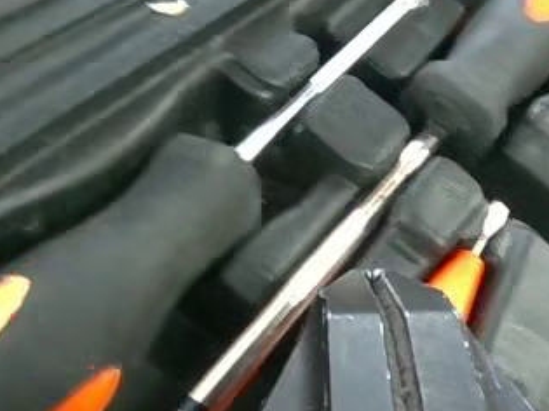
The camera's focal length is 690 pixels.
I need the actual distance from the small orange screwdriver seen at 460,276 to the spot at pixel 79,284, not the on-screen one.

0.066 metres.

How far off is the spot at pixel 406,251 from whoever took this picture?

0.118 metres.

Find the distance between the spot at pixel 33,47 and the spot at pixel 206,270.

0.041 metres.

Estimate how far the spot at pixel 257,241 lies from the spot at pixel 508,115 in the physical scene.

0.074 metres.

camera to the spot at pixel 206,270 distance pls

0.106 metres.

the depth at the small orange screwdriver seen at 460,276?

0.119 metres.

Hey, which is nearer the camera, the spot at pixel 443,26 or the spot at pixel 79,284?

The spot at pixel 79,284.

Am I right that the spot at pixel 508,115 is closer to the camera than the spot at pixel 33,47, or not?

No.

